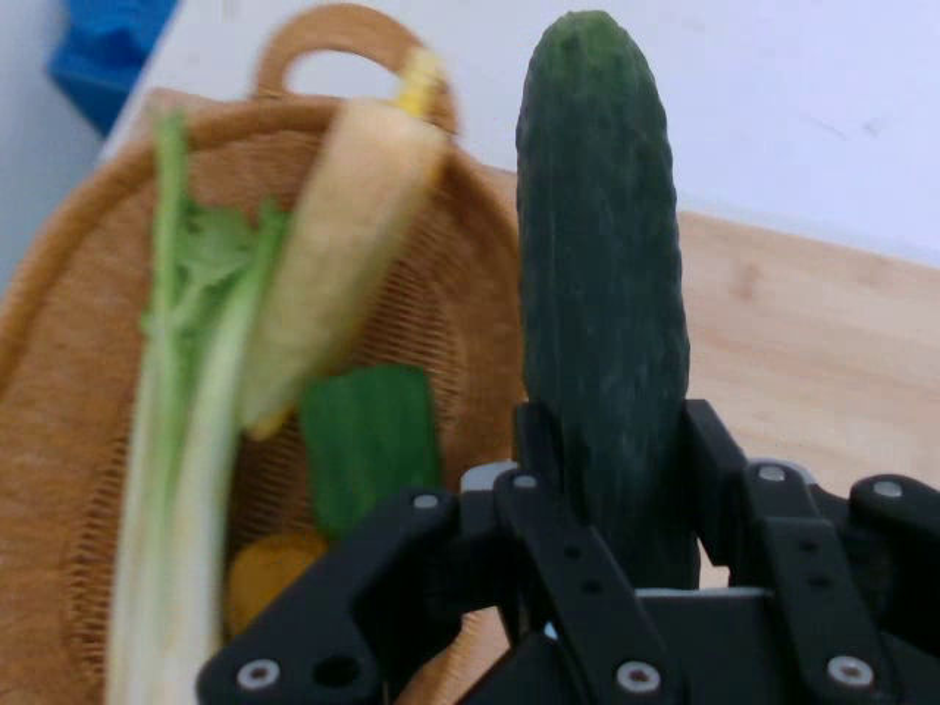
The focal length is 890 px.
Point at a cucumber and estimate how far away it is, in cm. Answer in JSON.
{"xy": [601, 279], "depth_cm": 18.2}
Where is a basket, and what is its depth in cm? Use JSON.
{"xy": [66, 441], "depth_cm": 46.2}
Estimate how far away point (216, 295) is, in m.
0.461
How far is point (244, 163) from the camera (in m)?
0.484
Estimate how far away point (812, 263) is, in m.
0.491
